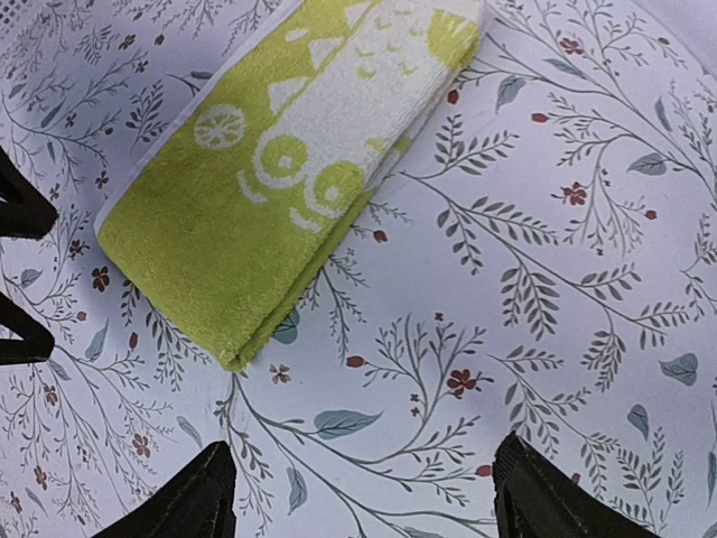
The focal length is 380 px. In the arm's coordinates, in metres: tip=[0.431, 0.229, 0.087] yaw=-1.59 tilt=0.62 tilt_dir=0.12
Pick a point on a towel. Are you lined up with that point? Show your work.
Towel: pixel (230, 215)
Spot straight below the gripper: (381, 407)
Offset right in the image ≈ -0.072 m
Offset up in the image ≈ 0.095 m
Image right, in the arm's axes = (cos(yaw), sin(yaw)) = (cos(-1.59), sin(-1.59)) = (-0.019, -1.000)
Image up, in the arm's axes = (-sin(yaw), cos(yaw)) = (1.000, -0.019)
Move = offset right × image right + offset up × image up = -0.072 × (-0.019, -1.000) + 0.095 × (1.000, -0.019) = (0.096, 0.070) m
Target = tip + move = (0.431, 0.229) + (0.096, 0.070) = (0.527, 0.299) m
Length of the move = √(0.096² + 0.070²) = 0.119 m
Lined up (within 0.02 m)? 0.119 ≥ 0.02, so no
